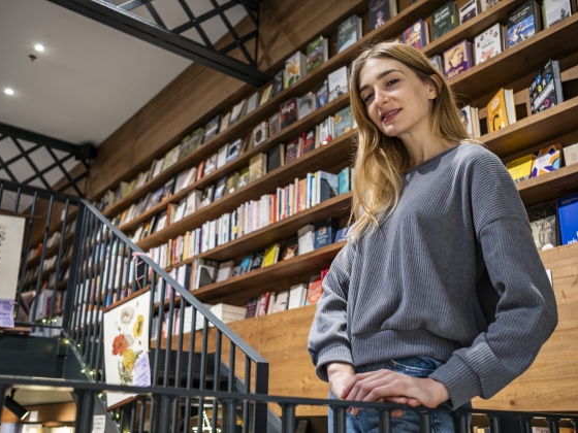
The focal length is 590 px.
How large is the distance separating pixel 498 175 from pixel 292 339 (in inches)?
87.6

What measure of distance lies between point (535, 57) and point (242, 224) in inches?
83.1

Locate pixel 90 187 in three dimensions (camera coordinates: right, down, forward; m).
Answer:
(-2.35, -0.35, 6.98)

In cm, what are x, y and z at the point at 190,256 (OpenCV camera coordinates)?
(-74, 30, 444)

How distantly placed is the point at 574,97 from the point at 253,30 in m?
2.84

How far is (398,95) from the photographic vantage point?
116 centimetres

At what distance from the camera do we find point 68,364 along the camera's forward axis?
11.9ft

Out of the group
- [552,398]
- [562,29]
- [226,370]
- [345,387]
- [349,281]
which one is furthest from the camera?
[226,370]

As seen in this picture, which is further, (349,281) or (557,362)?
(557,362)

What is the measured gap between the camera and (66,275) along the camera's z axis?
721 cm

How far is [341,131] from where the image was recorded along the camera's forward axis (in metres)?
3.31

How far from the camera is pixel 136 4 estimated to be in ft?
12.7

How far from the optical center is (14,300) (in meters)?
3.65

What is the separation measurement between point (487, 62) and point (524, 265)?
1935 mm

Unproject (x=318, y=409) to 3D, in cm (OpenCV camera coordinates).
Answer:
(14, 91, 277)

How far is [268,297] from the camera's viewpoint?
3.70m

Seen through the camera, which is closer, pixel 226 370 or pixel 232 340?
pixel 232 340

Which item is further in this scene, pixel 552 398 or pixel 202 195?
pixel 202 195

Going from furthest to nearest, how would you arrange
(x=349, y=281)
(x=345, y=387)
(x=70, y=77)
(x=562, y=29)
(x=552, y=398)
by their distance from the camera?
(x=70, y=77), (x=562, y=29), (x=552, y=398), (x=349, y=281), (x=345, y=387)

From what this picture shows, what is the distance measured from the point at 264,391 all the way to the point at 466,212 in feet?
4.15

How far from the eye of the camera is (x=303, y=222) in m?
3.44

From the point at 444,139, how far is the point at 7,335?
318 cm

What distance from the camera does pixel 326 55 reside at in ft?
12.2
